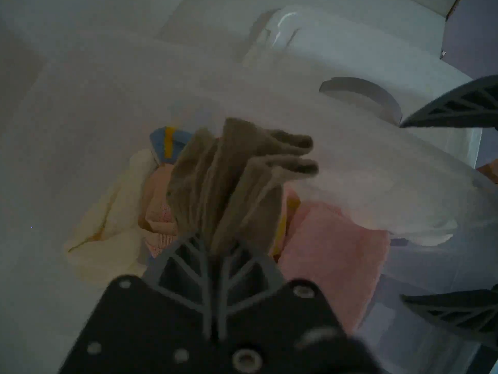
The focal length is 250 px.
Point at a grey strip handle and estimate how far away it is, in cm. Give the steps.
Pixel: (353, 85)
Edges: (328, 80), (401, 111)
Apparent size = sqrt((401 - 328)**2 + (111 - 80)**2) = 79 px
Real size ~ 11.8 cm
Depth = focal length * real size / apparent size = 250 * 11.8 / 79 = 37.3 cm
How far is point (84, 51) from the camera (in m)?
0.244
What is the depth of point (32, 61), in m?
0.315
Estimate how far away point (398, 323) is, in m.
0.282
